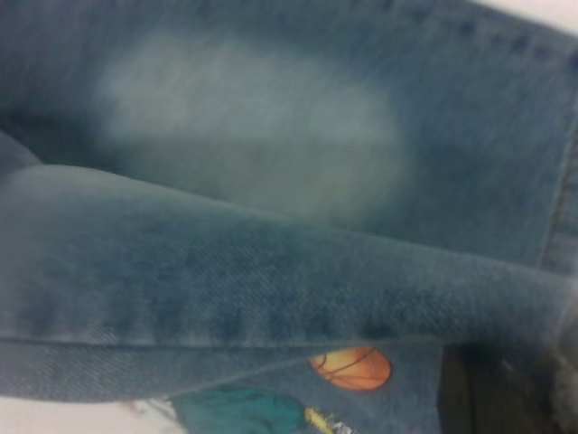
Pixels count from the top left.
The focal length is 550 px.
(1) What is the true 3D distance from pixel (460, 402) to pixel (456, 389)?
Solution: 0.5cm
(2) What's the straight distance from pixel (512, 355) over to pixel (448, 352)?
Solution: 1.4cm
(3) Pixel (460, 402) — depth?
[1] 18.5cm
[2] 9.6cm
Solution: [2] 9.6cm
